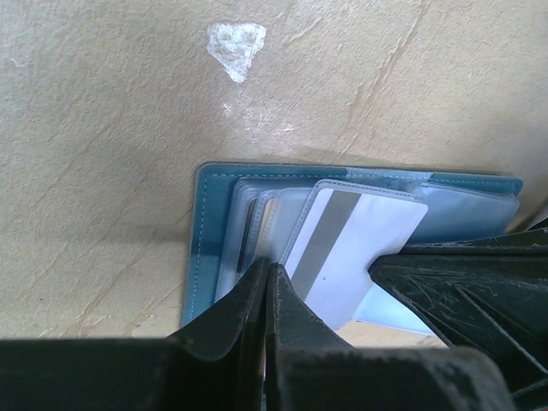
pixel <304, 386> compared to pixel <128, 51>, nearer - pixel <304, 386>
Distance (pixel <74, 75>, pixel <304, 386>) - 10.1 centimetres
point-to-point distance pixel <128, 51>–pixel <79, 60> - 1.3 centimetres
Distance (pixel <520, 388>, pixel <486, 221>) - 8.0 centimetres
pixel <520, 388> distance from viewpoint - 15.1 centimetres
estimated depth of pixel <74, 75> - 9.9 centimetres
